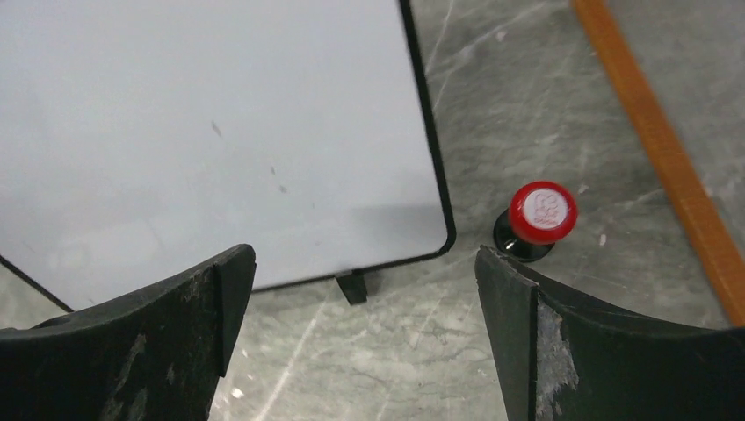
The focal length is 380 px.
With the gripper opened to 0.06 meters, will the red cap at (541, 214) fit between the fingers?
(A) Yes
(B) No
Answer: (A) Yes
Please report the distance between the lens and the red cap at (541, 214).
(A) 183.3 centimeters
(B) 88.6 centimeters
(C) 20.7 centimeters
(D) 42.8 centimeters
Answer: (C) 20.7 centimeters
